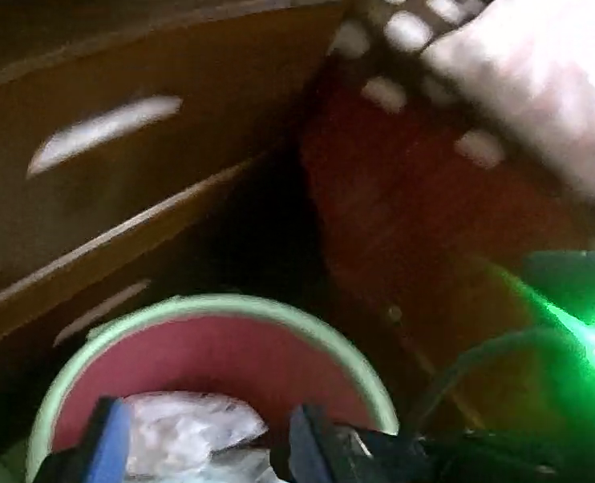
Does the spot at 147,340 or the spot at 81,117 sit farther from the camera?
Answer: spot at 147,340
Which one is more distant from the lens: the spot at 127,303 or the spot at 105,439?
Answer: spot at 127,303
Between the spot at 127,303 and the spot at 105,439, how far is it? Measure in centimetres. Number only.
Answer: 33.3
